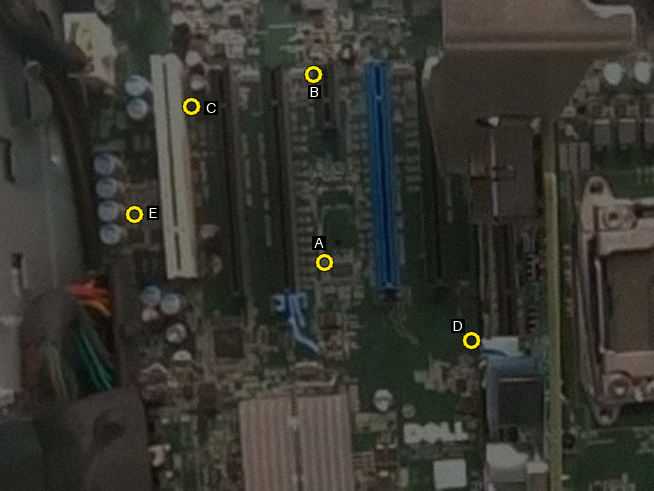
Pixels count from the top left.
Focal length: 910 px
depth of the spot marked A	38 cm
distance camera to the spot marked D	37 cm
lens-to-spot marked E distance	38 cm
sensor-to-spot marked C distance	38 cm
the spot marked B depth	38 cm
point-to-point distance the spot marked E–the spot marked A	8 cm
